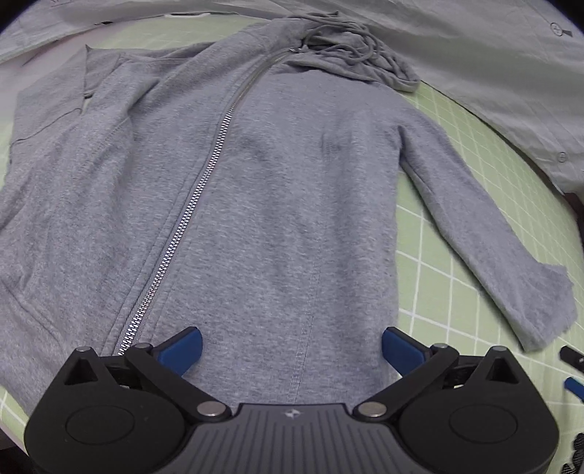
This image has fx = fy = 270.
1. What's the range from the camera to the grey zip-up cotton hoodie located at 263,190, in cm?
19.1 cm
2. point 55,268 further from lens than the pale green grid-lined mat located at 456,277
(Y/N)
N
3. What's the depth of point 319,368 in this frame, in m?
0.156 m
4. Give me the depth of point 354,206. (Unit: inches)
7.8 in
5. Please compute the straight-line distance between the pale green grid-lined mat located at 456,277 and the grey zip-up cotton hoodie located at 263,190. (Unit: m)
0.186 m
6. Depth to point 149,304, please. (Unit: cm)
14.5 cm
